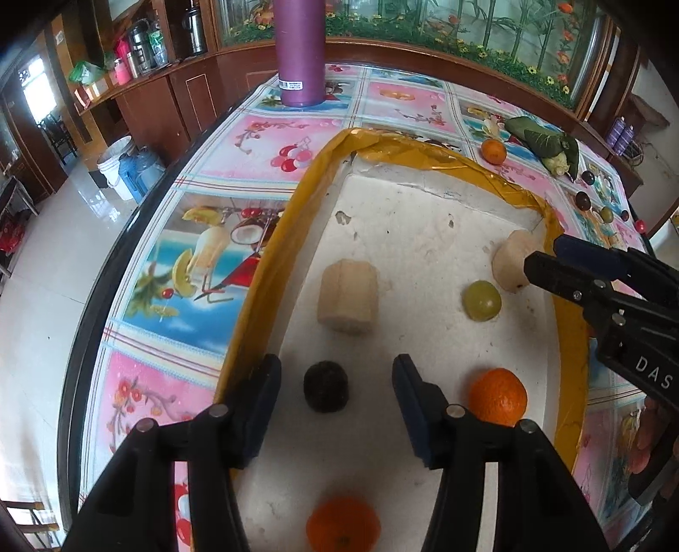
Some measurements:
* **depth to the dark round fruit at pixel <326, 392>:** 11.2 centimetres
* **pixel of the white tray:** <425, 238>
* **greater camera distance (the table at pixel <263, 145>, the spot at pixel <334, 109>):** The spot at pixel <334, 109>
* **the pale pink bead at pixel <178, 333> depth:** Pale pink bead not visible
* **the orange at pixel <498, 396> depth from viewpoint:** 10.3 centimetres
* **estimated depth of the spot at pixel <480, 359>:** 14.0 centimetres
